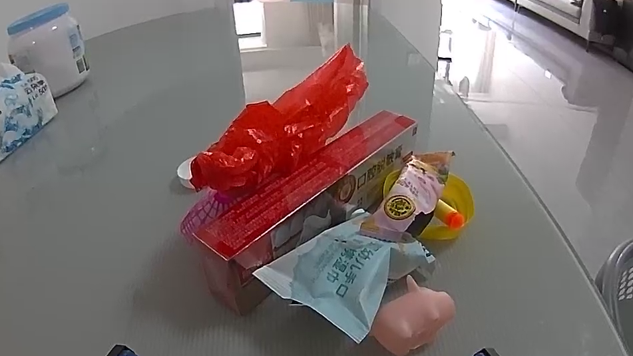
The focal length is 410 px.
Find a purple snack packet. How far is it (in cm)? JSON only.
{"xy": [415, 197], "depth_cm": 25.7}
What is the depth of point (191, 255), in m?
0.314
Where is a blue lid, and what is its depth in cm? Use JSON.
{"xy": [38, 19], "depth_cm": 53.9}
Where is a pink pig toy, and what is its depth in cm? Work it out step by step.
Position in the image: (415, 317)
Opposite edges: (384, 348), (436, 290)
Size in the image = √((436 − 384)² + (348 − 290)²) = 78 px
Actual size ≈ 4.6 cm
Distance from the camera = focal length × actual size / size in the image = 410 × 4.6 / 78 = 24.2 cm
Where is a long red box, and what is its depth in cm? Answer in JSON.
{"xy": [305, 203], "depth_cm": 26.3}
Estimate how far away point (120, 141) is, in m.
0.467
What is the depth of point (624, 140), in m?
1.948
